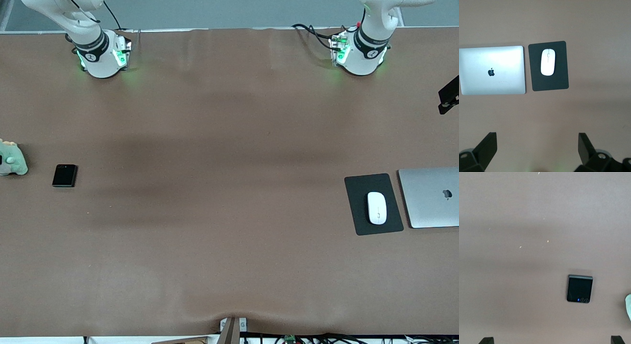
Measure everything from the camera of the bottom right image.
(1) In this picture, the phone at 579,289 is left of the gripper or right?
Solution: Right
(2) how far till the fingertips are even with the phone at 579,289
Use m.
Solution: 0.424 m
